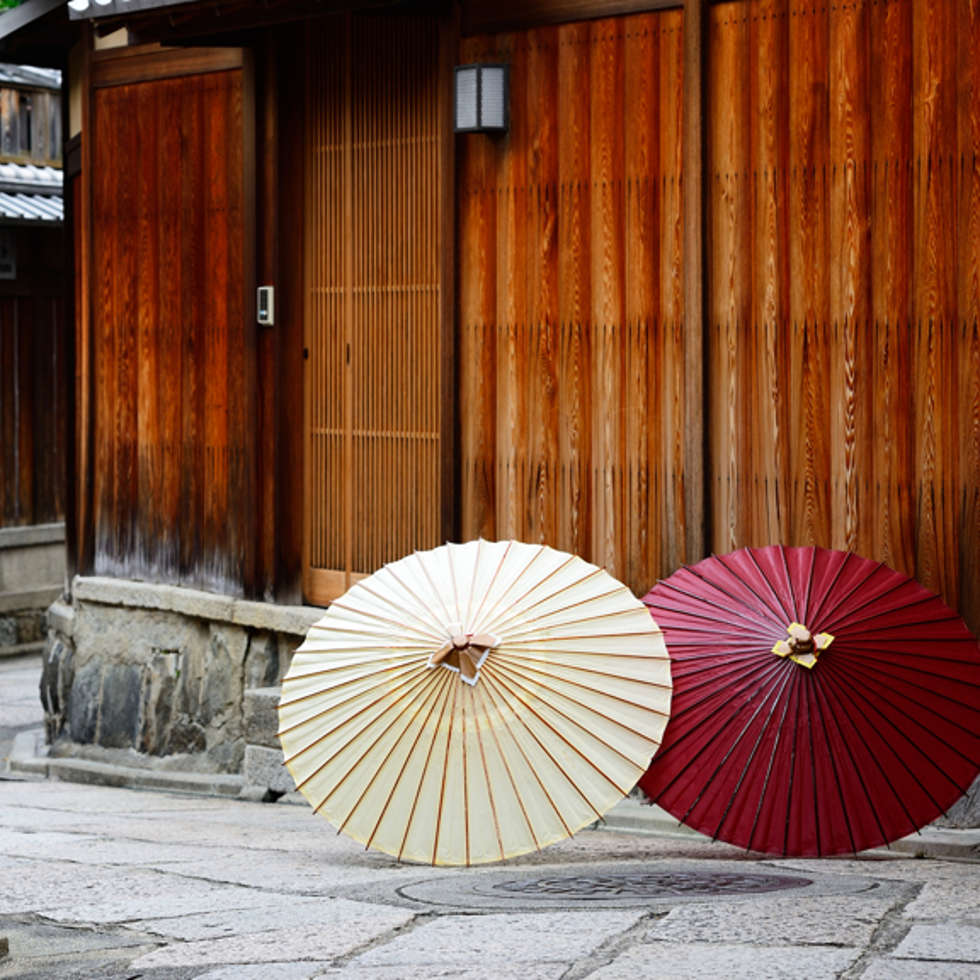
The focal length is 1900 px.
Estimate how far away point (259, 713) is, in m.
11.211
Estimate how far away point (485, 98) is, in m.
9.727
